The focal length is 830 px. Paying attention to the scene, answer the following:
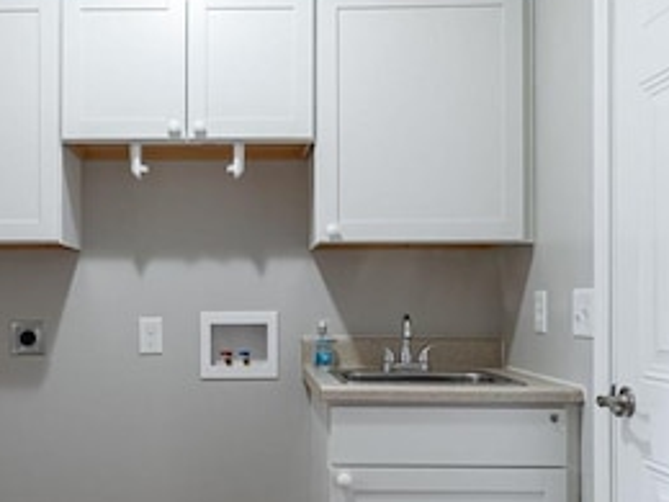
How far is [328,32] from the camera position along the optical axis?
2570mm

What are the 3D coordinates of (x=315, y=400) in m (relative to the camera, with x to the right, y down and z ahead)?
(-0.06, 0.44, 2.44)

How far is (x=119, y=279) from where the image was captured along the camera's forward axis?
2813mm

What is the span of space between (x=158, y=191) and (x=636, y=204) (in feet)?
5.07

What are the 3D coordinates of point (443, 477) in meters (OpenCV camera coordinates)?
(0.27, 0.58, 2.16)

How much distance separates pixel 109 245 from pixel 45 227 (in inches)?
14.1

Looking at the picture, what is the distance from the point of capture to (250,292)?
9.38 feet

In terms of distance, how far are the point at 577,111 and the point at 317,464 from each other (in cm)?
117

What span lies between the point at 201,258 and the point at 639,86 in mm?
1479

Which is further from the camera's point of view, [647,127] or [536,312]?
[536,312]

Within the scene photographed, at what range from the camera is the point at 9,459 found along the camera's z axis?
2.73m

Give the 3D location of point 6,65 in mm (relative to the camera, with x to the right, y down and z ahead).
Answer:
(-1012, -570, 2491)

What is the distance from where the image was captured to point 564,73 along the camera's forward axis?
2389 mm

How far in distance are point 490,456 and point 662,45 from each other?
3.41ft

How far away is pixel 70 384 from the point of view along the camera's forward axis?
9.11ft

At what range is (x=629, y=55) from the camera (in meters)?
2.00

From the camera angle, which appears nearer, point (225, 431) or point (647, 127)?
point (647, 127)

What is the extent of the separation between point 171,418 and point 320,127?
3.65 feet

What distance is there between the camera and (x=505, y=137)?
8.55 feet

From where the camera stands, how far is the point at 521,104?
2606 mm
